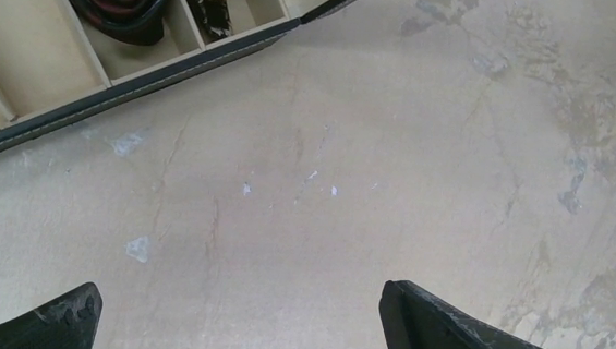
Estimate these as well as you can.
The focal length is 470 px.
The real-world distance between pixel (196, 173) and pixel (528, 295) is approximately 34.4 cm.
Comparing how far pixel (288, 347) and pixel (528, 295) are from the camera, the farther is pixel (528, 295).
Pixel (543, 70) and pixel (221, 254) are 35.2 cm apart.
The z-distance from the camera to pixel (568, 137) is 48.3 cm.
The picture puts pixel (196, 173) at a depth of 31.7 cm.
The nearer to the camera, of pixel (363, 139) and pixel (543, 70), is pixel (363, 139).
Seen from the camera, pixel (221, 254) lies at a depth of 32.5 cm.
